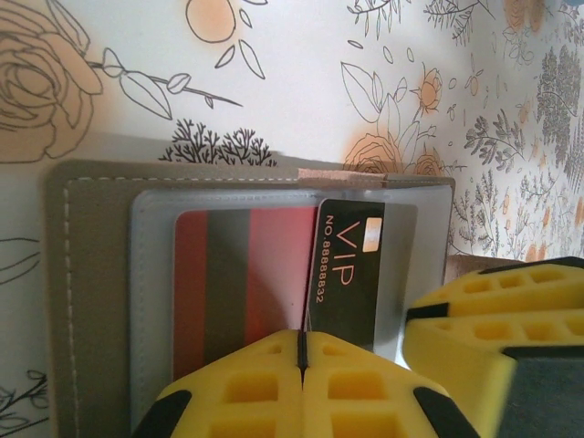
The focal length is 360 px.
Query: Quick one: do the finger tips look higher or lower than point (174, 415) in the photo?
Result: Higher
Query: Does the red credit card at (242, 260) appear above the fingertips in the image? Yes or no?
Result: Yes
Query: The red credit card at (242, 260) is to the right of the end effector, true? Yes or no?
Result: No
